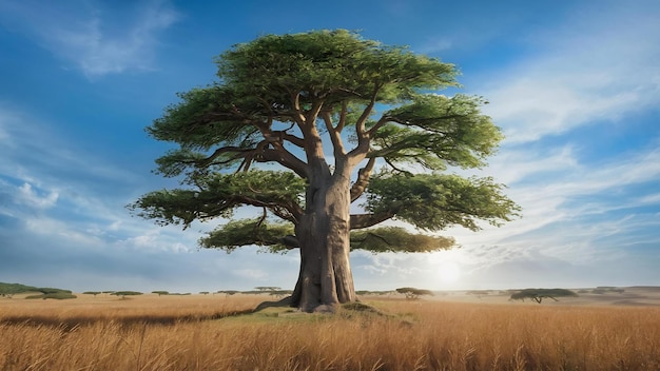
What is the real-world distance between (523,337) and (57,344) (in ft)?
22.1

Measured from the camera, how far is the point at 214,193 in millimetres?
18406

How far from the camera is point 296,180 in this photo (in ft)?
61.2

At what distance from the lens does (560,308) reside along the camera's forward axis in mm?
23578

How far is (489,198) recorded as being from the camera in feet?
67.8

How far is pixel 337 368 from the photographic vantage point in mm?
6016

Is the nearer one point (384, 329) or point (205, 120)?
point (384, 329)

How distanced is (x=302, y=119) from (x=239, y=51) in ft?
12.5

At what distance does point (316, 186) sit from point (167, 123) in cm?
654

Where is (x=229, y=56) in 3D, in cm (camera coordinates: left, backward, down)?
(370, -1816, -474)

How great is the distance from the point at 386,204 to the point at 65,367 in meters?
16.0

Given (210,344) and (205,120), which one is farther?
(205,120)

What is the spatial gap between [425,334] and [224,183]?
37.5 feet

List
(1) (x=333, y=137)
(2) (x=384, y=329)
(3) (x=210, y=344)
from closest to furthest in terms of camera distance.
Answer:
(3) (x=210, y=344)
(2) (x=384, y=329)
(1) (x=333, y=137)

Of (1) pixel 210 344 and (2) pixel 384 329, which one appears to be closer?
(1) pixel 210 344

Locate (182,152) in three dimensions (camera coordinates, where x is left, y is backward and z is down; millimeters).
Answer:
(6436, -21641, -1453)

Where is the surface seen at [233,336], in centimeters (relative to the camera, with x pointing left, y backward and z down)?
(141, -722, 221)

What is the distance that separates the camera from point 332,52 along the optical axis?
58.5 feet

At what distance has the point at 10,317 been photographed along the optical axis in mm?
17484

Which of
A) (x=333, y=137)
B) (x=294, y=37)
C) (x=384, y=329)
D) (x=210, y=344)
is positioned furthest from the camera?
(x=333, y=137)

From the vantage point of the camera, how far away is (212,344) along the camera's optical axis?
6109 millimetres

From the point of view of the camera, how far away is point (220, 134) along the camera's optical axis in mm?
21375

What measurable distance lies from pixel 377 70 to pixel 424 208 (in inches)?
229
